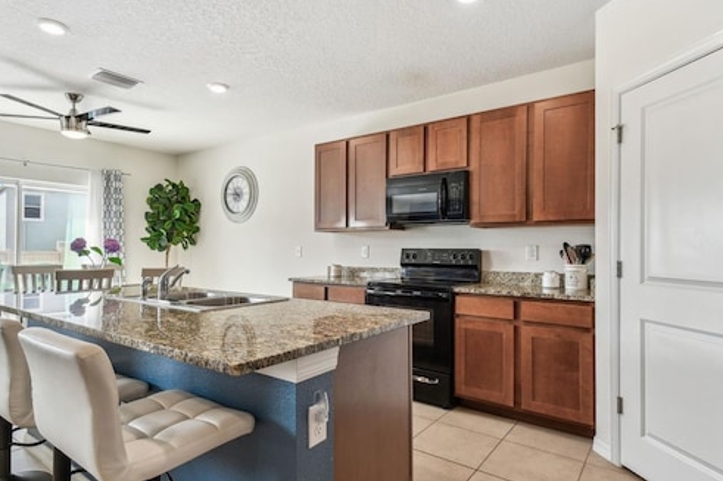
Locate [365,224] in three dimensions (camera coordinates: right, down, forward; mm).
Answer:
(33, -143, 3903)

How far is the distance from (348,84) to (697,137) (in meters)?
2.45

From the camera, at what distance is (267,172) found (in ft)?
17.1

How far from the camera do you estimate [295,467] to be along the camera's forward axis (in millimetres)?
1170

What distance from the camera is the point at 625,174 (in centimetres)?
229

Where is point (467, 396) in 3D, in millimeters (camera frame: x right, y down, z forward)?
(771, 1148, 3063)

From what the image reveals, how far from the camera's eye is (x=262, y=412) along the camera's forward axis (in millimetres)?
1265

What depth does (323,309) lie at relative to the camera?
1.92 metres

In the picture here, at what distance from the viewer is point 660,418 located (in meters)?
2.06

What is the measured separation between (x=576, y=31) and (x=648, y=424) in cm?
233

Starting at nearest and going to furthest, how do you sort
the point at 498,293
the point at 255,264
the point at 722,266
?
the point at 722,266 → the point at 498,293 → the point at 255,264

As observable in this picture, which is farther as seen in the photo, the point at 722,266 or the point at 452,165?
the point at 452,165

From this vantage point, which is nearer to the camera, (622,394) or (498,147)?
(622,394)

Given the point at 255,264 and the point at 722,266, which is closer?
the point at 722,266

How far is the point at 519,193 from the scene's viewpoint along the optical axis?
3082 millimetres

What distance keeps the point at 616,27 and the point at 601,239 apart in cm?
118

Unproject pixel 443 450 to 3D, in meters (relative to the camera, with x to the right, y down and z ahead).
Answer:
(0.49, 1.26, 2.47)

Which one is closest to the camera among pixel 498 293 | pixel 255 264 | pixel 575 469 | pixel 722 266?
pixel 722 266

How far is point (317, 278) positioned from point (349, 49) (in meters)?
2.11

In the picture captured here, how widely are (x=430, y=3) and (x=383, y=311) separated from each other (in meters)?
1.76

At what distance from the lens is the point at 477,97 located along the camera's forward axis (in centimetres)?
369

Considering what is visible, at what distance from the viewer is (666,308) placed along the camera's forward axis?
81.0 inches

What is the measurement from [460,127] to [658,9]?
142 cm
